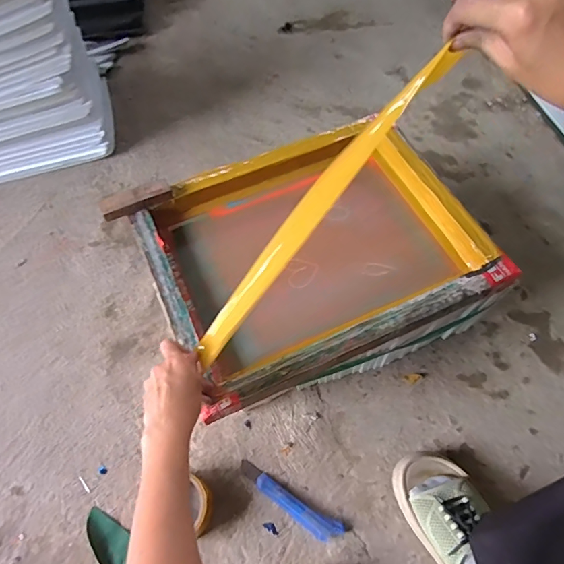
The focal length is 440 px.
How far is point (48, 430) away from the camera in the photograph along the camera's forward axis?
2.139ft

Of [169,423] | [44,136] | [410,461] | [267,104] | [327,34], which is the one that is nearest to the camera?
[169,423]

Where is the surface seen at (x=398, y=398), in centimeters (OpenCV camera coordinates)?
(18.2, 18.4, 68.2)

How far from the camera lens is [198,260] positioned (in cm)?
65.2

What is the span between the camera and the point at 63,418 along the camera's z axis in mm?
663

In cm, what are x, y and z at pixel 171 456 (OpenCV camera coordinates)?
(-9.2, 14.5, 35.3)

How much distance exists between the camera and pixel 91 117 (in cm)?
86.5

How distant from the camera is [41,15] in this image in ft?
2.193

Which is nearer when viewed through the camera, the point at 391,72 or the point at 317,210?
the point at 317,210

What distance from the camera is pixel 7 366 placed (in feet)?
2.313

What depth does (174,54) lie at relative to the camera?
1140 mm

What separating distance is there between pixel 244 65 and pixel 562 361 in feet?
3.111

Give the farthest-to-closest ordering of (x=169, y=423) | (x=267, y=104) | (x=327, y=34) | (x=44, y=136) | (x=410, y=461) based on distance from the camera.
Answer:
(x=327, y=34) > (x=267, y=104) > (x=44, y=136) > (x=410, y=461) > (x=169, y=423)

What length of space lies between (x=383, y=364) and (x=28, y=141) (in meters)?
0.798

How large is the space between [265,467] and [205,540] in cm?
12.3

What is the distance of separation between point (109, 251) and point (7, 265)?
0.611 ft

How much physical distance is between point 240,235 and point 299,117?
0.456m

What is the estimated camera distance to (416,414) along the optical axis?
67.1cm

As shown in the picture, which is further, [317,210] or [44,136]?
[44,136]

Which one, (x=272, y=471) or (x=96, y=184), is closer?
(x=272, y=471)

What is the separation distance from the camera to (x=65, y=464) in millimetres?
628

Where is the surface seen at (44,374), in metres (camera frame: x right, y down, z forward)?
(-0.387, 0.152, 0.697)

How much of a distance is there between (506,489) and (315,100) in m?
0.852
